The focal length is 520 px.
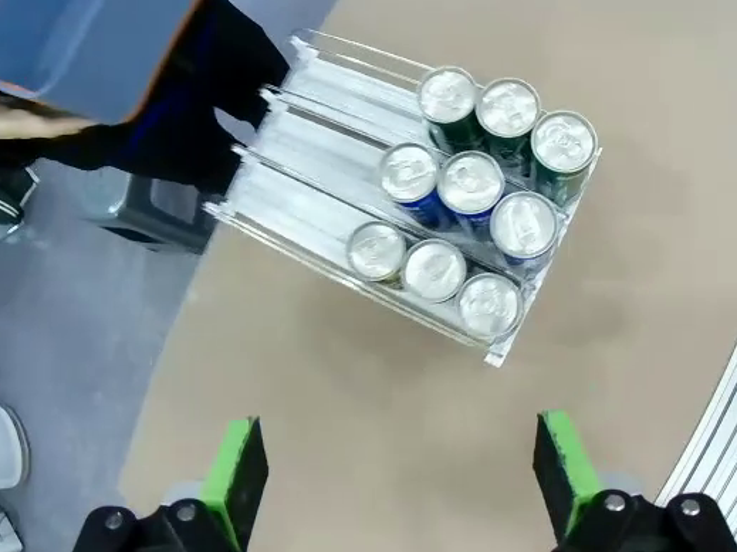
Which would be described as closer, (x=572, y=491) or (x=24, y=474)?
(x=572, y=491)

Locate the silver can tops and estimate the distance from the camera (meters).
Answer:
(470, 183), 0.387 meters

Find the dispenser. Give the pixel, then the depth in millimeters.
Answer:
(308, 155), 585 millimeters

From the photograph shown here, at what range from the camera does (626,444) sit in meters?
0.461

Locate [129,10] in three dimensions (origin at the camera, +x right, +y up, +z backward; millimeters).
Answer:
(-179, 193, -312)

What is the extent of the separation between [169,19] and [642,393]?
55.7 centimetres

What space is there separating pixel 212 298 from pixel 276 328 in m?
0.098

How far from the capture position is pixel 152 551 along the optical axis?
0.089 meters

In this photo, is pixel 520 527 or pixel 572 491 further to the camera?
pixel 520 527

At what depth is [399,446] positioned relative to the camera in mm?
533

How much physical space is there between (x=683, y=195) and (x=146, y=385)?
1743 millimetres

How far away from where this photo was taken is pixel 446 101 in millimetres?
400

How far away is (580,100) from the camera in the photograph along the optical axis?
50.0 centimetres

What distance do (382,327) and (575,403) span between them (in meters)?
0.220

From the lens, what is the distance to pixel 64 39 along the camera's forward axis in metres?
0.418

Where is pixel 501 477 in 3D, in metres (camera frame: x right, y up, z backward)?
(0.138, -0.213, -0.497)

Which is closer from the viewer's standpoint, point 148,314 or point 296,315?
point 296,315

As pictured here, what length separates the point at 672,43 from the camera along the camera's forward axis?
469mm

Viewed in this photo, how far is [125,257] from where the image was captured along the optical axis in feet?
5.868
